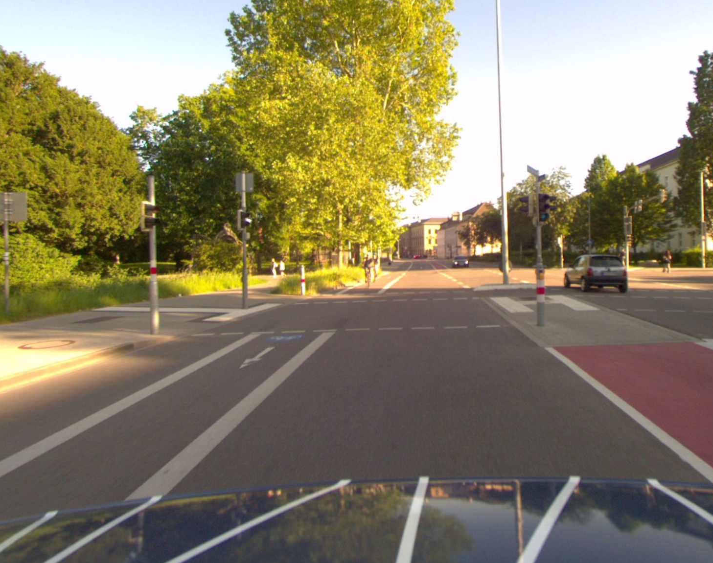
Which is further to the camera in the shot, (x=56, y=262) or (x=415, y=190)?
(x=415, y=190)

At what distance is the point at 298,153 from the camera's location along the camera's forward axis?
94.0 feet

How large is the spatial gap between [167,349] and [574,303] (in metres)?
10.4

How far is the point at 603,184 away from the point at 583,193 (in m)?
9.85

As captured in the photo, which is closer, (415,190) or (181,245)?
(415,190)

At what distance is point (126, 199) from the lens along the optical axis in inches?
1286

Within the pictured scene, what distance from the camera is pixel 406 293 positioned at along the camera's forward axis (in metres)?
19.0

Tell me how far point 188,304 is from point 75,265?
21501 millimetres

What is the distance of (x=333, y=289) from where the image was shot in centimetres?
2164

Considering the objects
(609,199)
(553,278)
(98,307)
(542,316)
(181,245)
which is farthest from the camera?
(181,245)

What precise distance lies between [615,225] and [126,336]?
1796 inches

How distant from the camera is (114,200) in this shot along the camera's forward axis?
110 ft

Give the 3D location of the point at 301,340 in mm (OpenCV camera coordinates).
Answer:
(-1025, 1201, 9598)

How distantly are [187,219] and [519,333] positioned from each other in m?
43.2

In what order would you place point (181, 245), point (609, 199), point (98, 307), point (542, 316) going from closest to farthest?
point (542, 316) < point (98, 307) < point (609, 199) < point (181, 245)

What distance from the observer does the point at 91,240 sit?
110 feet

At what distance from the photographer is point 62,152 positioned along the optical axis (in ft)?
112

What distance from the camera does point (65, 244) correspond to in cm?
3430

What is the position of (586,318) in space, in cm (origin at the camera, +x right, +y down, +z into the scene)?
(545, 87, 976)

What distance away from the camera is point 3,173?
30.0 meters

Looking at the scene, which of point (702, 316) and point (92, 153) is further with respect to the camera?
point (92, 153)

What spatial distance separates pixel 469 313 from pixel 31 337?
33.1 ft

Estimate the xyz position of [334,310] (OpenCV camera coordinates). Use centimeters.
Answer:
(-50, 89, 1424)
